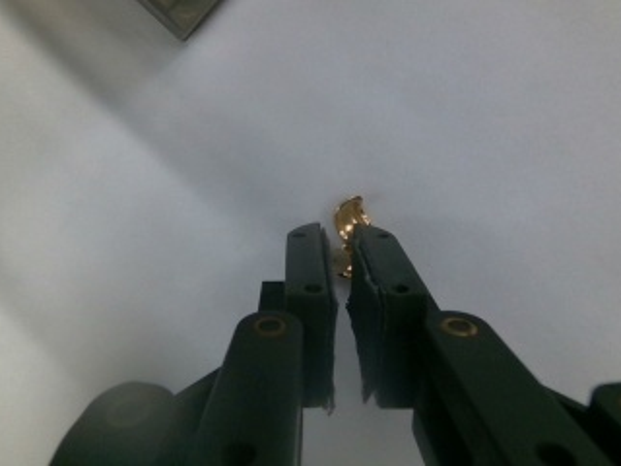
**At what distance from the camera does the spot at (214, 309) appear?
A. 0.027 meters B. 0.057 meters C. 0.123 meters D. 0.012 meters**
C.

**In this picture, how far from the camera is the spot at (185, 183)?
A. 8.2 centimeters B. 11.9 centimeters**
B.

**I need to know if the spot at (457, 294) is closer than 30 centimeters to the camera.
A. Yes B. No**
A.

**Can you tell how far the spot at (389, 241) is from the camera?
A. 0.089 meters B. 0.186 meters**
A.

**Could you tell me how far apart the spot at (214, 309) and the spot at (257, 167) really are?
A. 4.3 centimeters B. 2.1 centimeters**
A.

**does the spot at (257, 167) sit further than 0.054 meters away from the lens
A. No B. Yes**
B.

